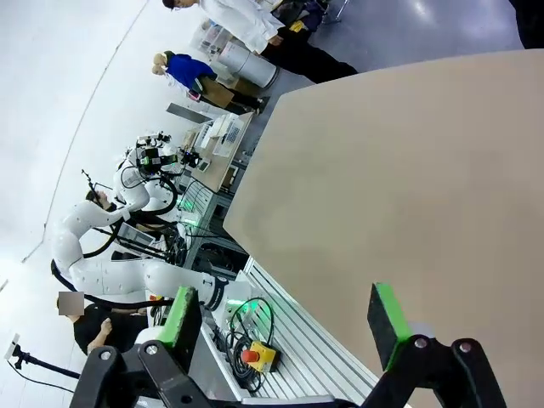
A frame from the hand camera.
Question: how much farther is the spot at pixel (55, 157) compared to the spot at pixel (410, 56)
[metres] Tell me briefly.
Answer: About 0.93 metres further away.

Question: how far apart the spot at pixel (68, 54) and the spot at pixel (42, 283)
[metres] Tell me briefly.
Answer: Just about 2.66 metres.

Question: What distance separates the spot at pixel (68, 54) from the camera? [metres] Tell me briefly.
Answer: About 2.56 metres.

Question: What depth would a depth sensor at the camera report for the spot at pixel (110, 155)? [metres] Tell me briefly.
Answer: It's about 3.10 metres away.

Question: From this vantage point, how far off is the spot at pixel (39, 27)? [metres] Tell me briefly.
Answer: Around 2.30 metres.

